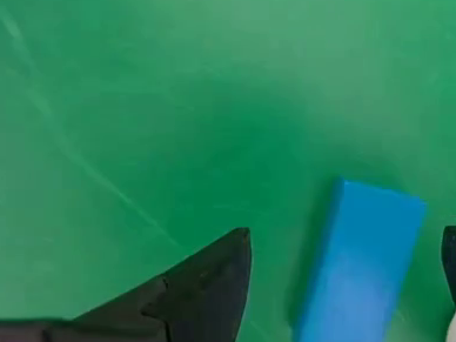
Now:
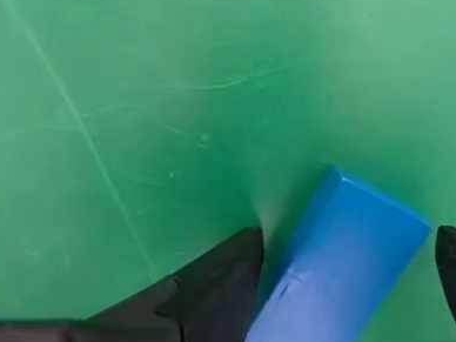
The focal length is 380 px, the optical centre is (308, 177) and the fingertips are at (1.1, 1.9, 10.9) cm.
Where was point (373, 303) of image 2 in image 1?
[397, 282]
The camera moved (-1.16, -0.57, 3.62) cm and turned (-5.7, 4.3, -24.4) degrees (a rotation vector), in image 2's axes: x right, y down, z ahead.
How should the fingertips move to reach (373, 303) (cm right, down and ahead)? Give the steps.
Match in image 1: (397, 282)
Lens distortion: small
Without the rotation = (397, 282) rotated by (5.7, -4.3, 24.4) degrees = (325, 263)
Shift in x = 325 - 373 = -48 px
Pixels from centre = 325 - 308 = 17 px
Depth = (focal length * move right - pixels from centre * move ahead) / shift = (380 * (-1.16) - 17 * 3.62) / (-48) = (-440.8 - 61.54) / (-48) = -502.34 / (-48) = 10.5 cm
Right of the camera = (x - centre x) * depth / focal length = (373 - 308) * 10.5 / 380 = 1.8 cm
Down from the camera = (y - centre y) * depth / focal length = (303 - 177) * 10.5 / 380 = 3.5 cm
Offset = (right, down, depth) - fingertips = (1.8, 3.5, 10.5) - (1.1, 1.9, 10.9) = (0.7, 1.6, -0.4) cm
Is that point where the fingertips would close? maybe
